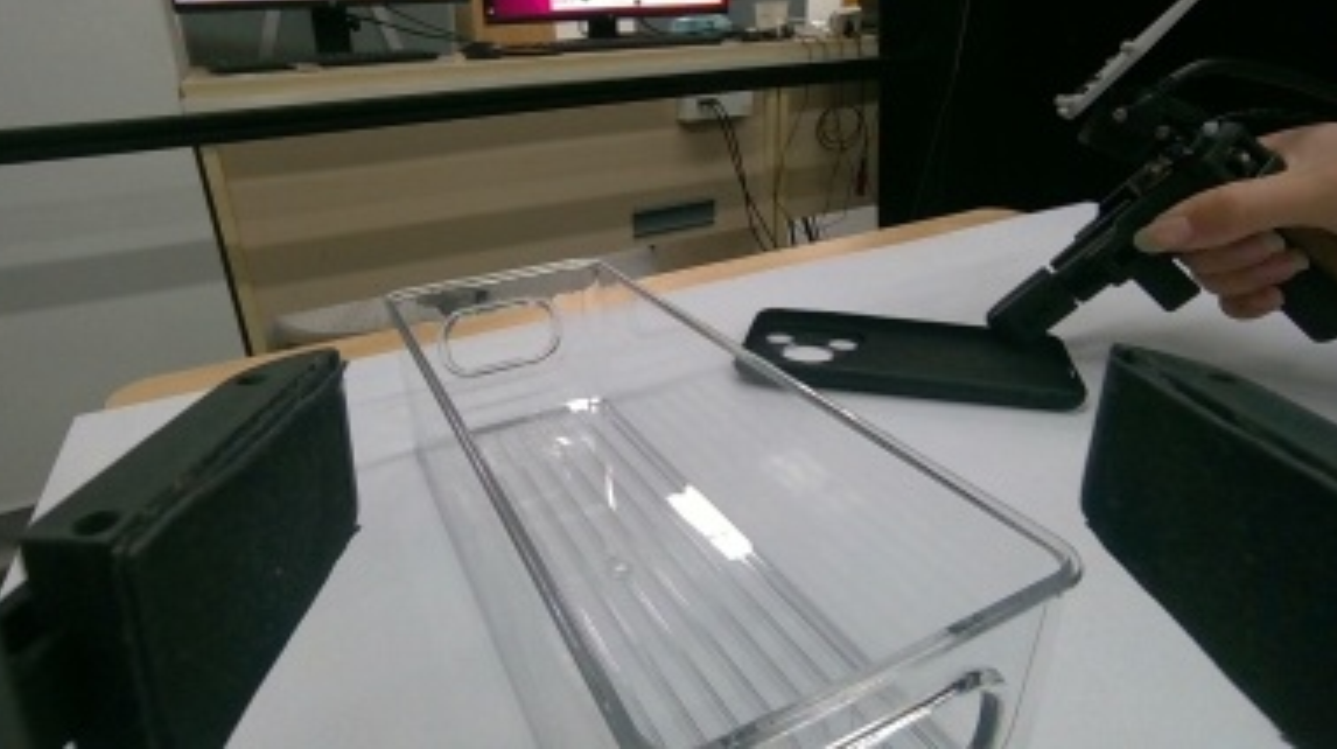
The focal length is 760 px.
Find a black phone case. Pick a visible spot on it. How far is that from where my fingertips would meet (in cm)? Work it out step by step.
Where the fingertips would meet: pixel (701, 378), depth ≈ 11.4 cm
Black phone case: pixel (866, 355), depth ≈ 41.2 cm
Forward = object depth - fingertip depth = 41.2 - 11.4 = 29.8 cm
Right of the fingertips ≈ 11.5 cm
Down from the fingertips ≈ 0.7 cm
Straight-line distance = √(forward² + right² + down²) = √(29.8² + 11.5² + 0.7²) = 31.9 cm
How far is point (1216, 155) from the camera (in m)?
0.336
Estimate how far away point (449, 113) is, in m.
1.116
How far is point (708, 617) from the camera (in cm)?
23.8
